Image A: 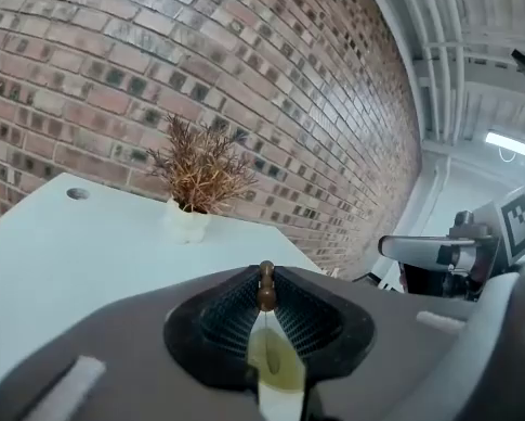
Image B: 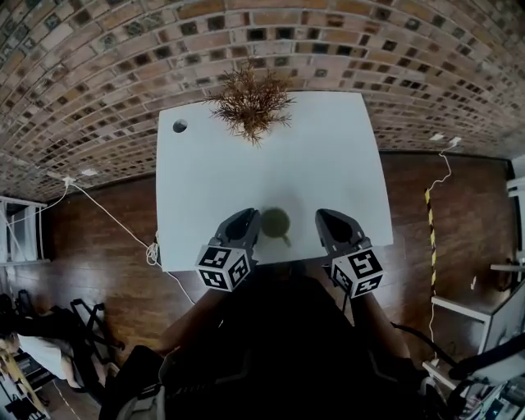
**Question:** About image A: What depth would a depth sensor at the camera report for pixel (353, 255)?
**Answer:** 1639 mm

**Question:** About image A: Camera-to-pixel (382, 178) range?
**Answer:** 1247 mm

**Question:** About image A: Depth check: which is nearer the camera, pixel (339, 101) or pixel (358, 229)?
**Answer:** Pixel (339, 101)

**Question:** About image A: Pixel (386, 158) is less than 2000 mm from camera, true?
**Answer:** Yep

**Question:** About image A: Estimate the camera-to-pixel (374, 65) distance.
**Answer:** 636 mm

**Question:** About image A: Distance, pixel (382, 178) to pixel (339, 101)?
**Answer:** 971 mm

